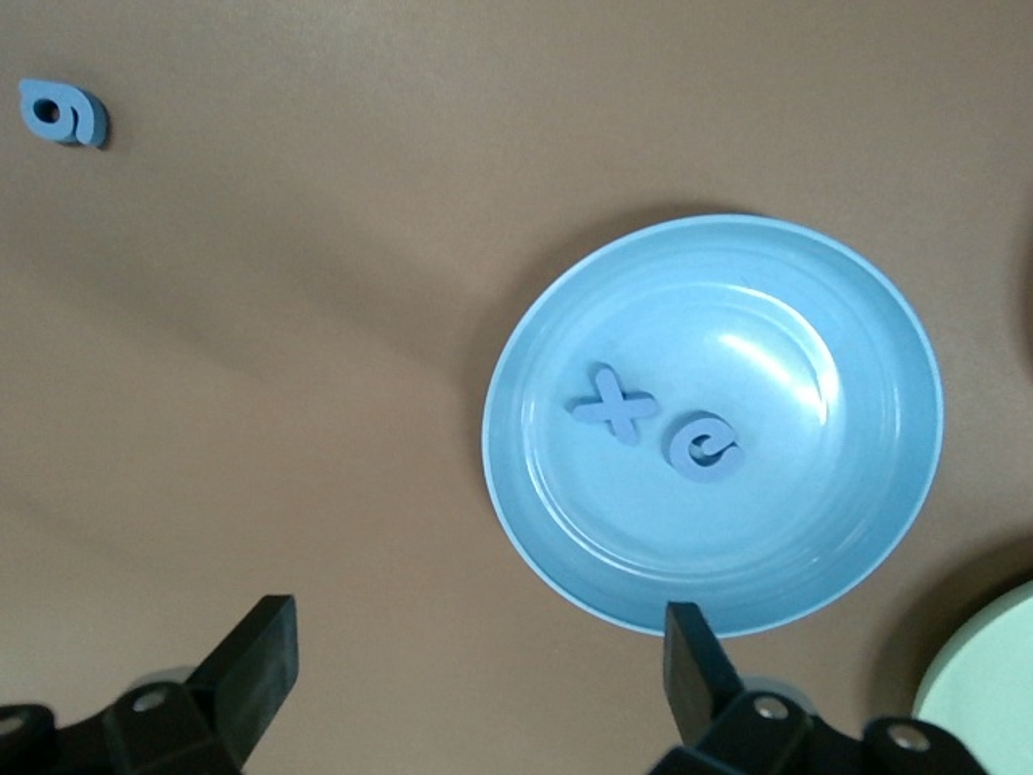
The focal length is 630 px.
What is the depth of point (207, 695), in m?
0.113
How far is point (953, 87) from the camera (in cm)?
24.8
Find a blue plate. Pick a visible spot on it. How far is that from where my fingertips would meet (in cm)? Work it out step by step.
Where the fingertips would meet: pixel (482, 630), depth ≈ 16.4 cm
Blue plate: pixel (840, 551), depth ≈ 29.1 cm
Ahead = object depth - fingertip depth = 29.1 - 16.4 = 12.7 cm
Right of the fingertips ≈ 16.0 cm
Down from the fingertips ≈ 1.1 cm
Straight-line distance = sqrt(ahead^2 + right^2 + down^2) = sqrt(12.7^2 + 16.0^2 + 1.1^2) = 20.5 cm
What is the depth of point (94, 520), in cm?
33.6
